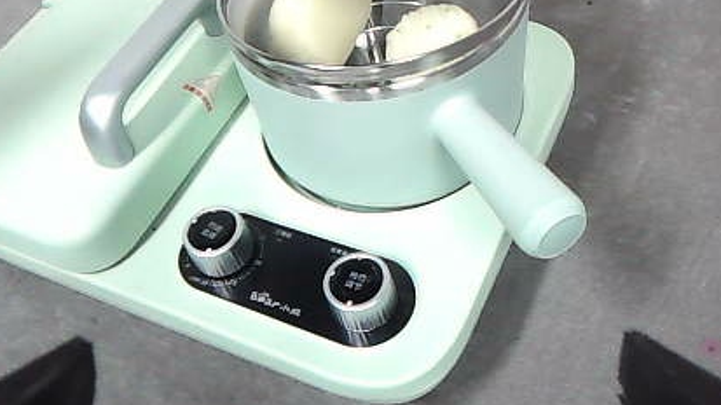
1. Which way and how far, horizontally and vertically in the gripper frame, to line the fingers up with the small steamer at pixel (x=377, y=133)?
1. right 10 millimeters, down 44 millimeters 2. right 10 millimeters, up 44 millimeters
1
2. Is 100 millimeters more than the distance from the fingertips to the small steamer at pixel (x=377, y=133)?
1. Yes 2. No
2
